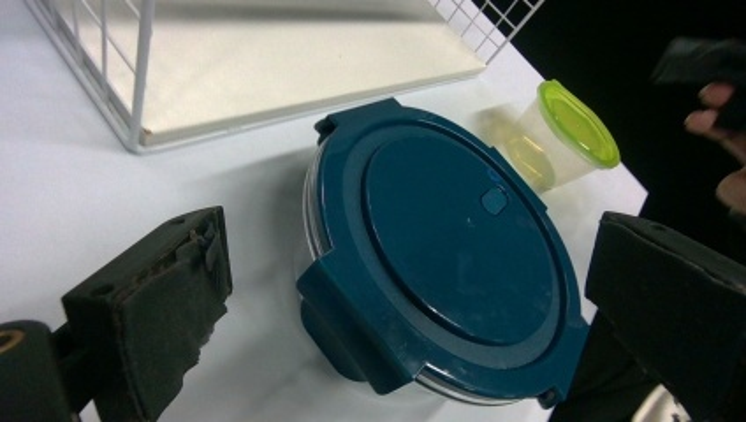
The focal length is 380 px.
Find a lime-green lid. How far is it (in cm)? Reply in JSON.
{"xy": [583, 136], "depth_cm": 36.5}
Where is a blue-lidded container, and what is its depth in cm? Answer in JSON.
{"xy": [438, 285], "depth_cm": 14.6}
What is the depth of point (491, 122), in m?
0.41
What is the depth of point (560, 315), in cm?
17.8
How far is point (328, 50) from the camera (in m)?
0.30
